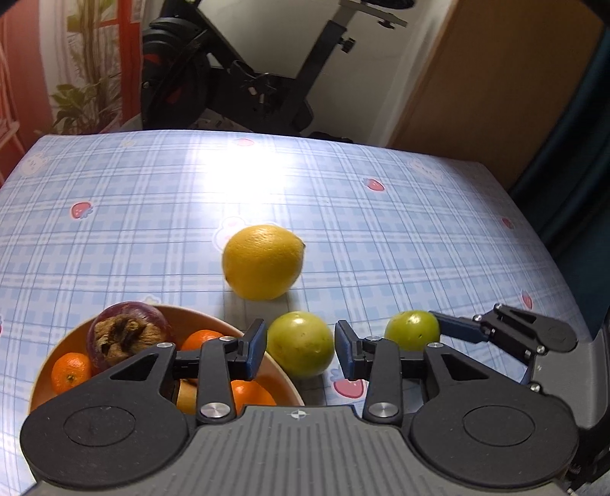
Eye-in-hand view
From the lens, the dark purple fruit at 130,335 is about 5.1 in away.
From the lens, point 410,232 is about 12.4 in away.
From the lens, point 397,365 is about 3.2 in away.
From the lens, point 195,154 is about 12.5 in away.
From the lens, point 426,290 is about 10.6 in away.
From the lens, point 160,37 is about 27.4 in away.
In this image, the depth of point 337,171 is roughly 14.0 in.
